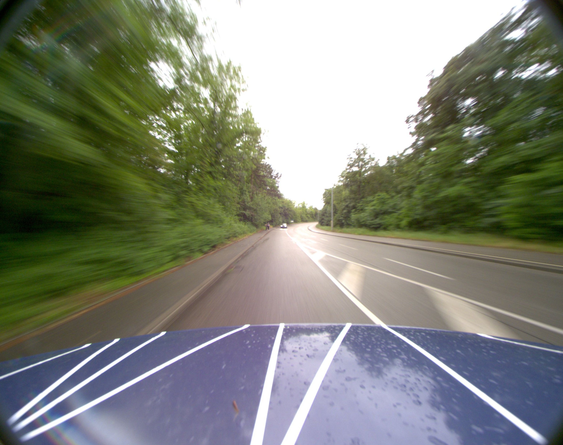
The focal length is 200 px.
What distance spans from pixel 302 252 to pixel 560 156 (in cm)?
1341

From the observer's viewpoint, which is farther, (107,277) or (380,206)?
(380,206)

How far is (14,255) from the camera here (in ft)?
11.9

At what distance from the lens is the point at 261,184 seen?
33812mm

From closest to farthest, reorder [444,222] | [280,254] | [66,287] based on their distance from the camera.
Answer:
[66,287]
[280,254]
[444,222]

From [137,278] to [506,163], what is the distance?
691 inches

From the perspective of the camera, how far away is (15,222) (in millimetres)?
5952

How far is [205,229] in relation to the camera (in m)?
10.1

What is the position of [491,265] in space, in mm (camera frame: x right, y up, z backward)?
(7168, -1410, -6797)

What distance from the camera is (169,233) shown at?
773cm

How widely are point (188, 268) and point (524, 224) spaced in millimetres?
14911

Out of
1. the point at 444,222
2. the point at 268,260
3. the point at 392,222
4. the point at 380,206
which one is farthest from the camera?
the point at 380,206

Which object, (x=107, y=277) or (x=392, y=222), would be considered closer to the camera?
(x=107, y=277)

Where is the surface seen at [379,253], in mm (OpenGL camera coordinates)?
(5058, -1522, -10361)

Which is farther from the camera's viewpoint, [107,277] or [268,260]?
[268,260]

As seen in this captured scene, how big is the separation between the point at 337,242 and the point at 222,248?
984 centimetres

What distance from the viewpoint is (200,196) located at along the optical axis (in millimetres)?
11622

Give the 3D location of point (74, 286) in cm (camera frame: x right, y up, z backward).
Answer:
(-395, -117, -376)

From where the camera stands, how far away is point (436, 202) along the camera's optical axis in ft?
50.6

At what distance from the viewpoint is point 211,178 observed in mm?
14555

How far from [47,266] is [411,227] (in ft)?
72.5

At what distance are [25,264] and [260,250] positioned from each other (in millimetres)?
9059

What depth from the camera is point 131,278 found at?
4.62 meters
